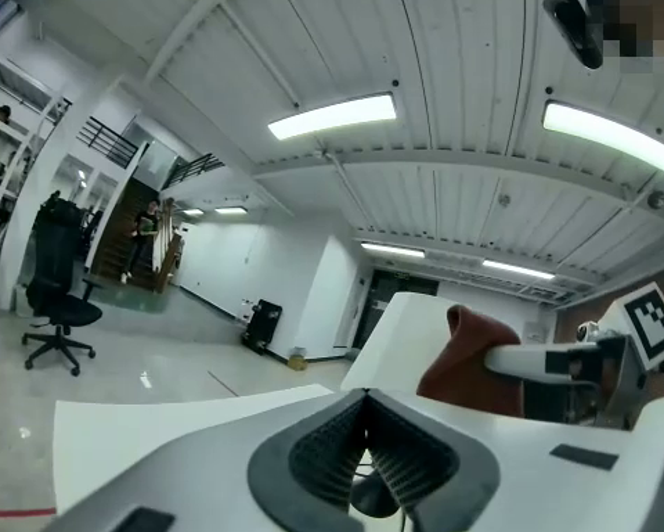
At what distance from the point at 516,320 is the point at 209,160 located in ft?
25.406

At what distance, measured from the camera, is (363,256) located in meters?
4.851

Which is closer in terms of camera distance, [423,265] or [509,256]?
[509,256]

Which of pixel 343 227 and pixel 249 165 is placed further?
pixel 343 227

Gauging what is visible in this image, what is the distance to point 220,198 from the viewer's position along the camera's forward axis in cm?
482.5

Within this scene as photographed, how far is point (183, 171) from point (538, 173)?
7280 mm

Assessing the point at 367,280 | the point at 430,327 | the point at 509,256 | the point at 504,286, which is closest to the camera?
the point at 430,327

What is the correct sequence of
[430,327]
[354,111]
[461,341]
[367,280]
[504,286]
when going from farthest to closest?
[367,280] > [504,286] > [354,111] > [430,327] > [461,341]

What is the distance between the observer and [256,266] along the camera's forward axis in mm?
4171

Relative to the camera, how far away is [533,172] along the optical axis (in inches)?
51.56

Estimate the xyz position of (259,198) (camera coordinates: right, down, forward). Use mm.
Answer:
(-1541, -1423, 4345)

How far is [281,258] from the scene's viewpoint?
3.945m

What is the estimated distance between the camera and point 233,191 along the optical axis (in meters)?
4.340

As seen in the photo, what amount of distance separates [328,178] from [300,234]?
128.1 centimetres

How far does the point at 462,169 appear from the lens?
172.3 centimetres

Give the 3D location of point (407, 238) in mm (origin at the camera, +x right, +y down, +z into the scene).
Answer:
(1394, -526, 3739)

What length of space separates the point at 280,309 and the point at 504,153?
12.146 ft

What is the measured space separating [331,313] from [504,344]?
403.5cm

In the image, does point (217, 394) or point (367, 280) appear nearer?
point (217, 394)

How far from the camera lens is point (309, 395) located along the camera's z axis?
0.662 metres

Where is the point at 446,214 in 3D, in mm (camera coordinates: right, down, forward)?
(1623, -787, 2729)

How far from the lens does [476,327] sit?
156mm

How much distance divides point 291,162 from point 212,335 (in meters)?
2.885
